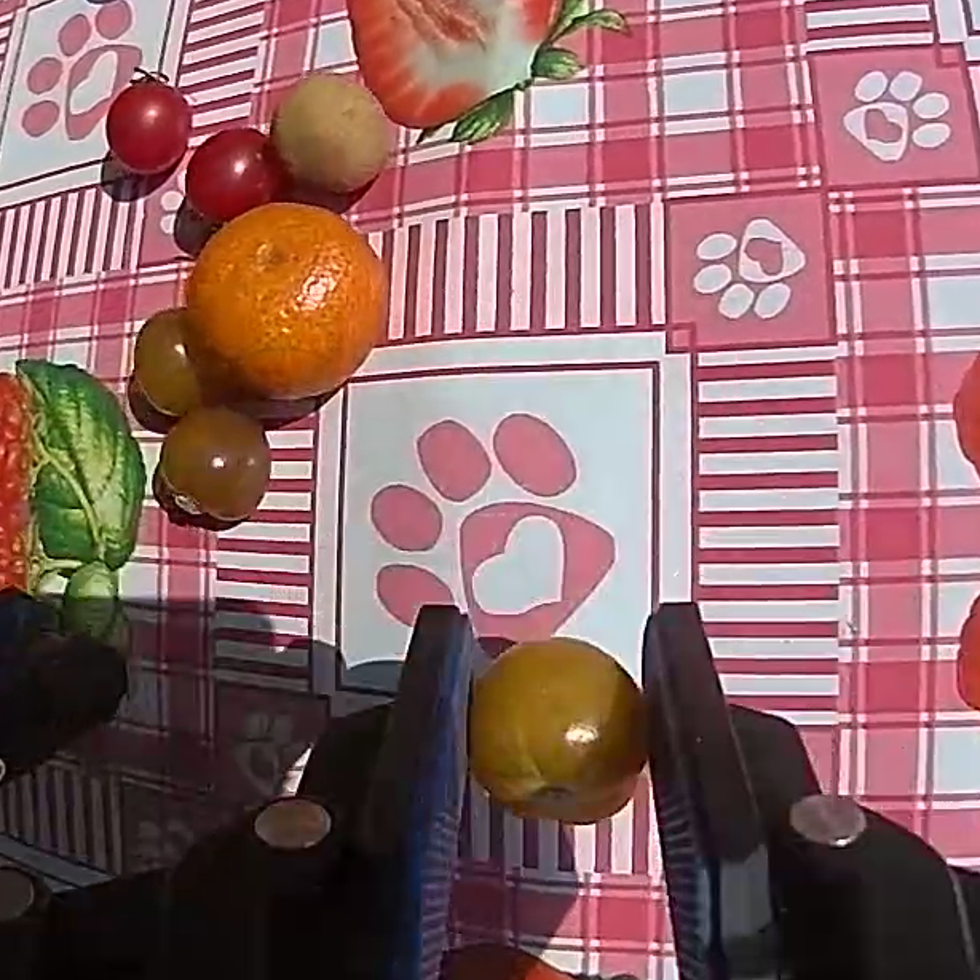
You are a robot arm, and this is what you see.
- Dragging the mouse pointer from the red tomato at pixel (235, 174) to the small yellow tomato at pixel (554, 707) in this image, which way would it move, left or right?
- Right.
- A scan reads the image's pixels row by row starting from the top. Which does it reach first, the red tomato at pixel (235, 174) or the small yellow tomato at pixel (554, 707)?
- The red tomato.
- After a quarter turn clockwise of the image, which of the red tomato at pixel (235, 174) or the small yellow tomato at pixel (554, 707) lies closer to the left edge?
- The small yellow tomato.
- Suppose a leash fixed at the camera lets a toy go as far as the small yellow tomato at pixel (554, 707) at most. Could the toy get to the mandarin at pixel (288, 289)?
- No.
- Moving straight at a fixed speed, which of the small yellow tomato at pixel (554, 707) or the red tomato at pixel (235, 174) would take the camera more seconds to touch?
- The red tomato.
